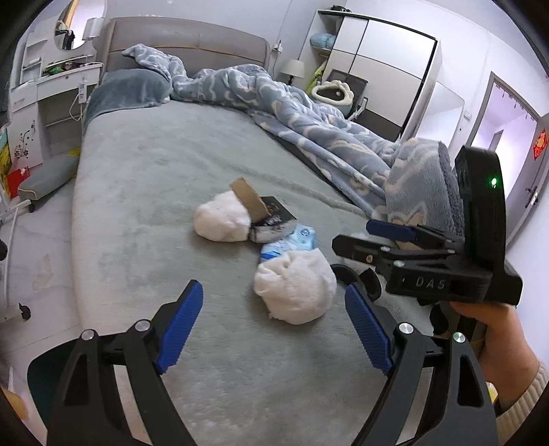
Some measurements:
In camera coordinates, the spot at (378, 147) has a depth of 52.2cm.
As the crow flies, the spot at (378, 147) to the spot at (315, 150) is 21.3cm.
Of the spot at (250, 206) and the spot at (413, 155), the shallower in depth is the spot at (250, 206).
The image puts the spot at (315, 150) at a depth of 47.7cm.
